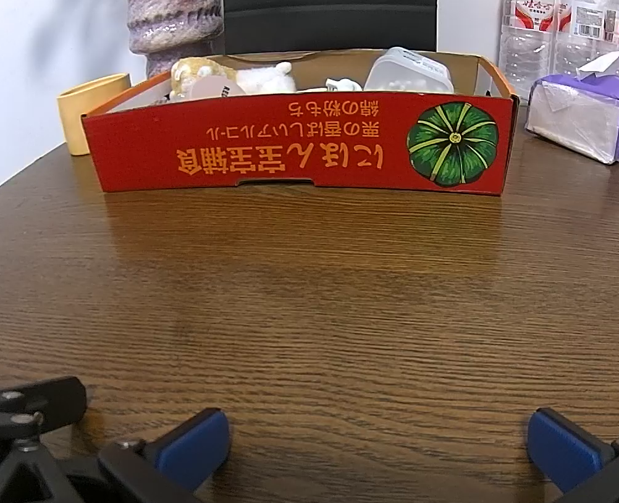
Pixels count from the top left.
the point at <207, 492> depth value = 13.0 cm
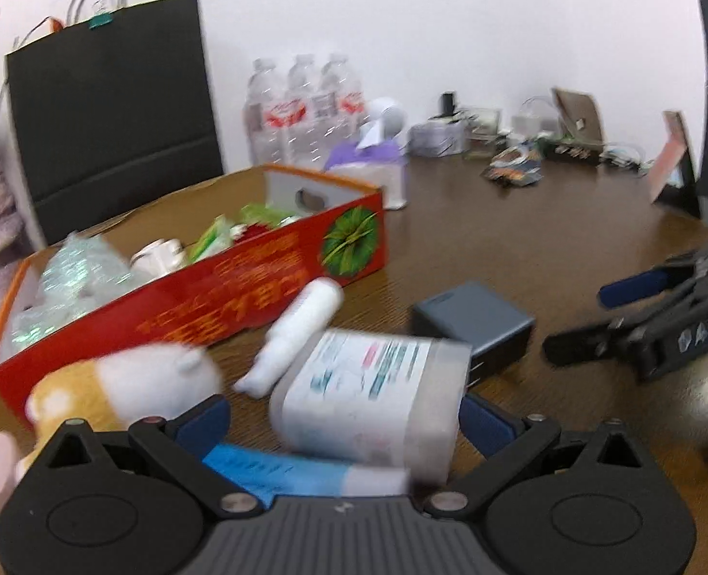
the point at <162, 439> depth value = 7.7 cm
